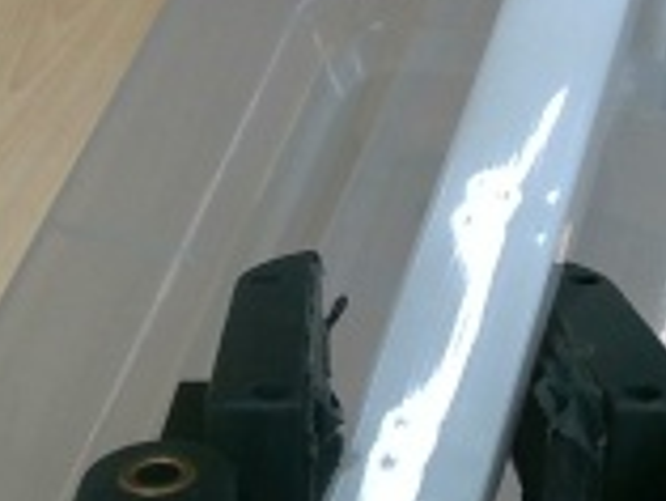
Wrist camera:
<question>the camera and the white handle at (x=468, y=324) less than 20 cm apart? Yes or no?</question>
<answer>yes</answer>
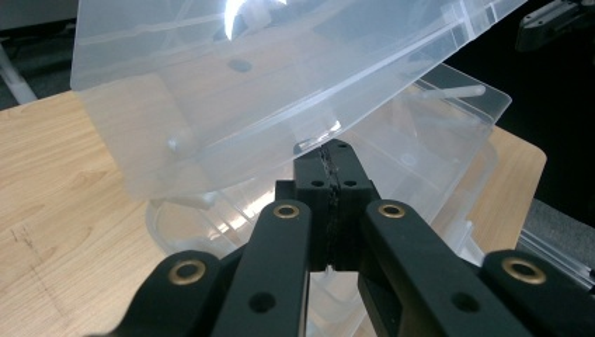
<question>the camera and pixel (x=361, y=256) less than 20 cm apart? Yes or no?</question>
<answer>yes</answer>
